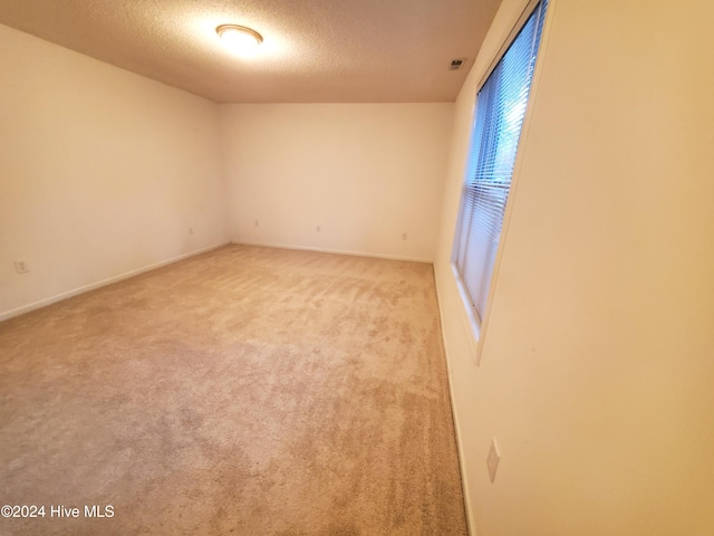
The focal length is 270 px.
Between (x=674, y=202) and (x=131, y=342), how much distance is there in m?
2.98

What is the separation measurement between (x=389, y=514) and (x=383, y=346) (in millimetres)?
1192

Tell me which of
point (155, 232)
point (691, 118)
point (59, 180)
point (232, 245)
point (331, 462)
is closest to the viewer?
point (691, 118)

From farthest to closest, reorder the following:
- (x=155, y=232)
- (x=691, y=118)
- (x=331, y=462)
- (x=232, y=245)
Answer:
1. (x=232, y=245)
2. (x=155, y=232)
3. (x=331, y=462)
4. (x=691, y=118)

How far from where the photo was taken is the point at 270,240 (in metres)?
5.18

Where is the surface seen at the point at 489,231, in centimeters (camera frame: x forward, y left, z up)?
(153, -76, 21)

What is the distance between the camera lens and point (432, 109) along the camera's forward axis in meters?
3.94

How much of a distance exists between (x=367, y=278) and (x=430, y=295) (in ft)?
2.98

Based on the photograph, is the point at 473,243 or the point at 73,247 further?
the point at 73,247

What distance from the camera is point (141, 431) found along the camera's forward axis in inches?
56.7

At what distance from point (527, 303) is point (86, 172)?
163 inches

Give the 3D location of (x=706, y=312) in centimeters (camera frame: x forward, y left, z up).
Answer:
(31, -41, -5)

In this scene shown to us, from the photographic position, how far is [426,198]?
4332 mm

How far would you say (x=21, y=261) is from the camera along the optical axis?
248 centimetres

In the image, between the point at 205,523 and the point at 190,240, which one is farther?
the point at 190,240

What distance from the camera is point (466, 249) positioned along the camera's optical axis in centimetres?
219

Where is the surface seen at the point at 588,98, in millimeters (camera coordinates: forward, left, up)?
(592, -516, 376)

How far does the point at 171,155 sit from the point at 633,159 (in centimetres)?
481

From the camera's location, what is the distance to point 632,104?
46cm

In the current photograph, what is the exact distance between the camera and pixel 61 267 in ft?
9.07

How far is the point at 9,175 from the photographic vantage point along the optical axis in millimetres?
2344

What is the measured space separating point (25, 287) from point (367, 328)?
10.7 feet

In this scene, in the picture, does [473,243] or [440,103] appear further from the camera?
[440,103]
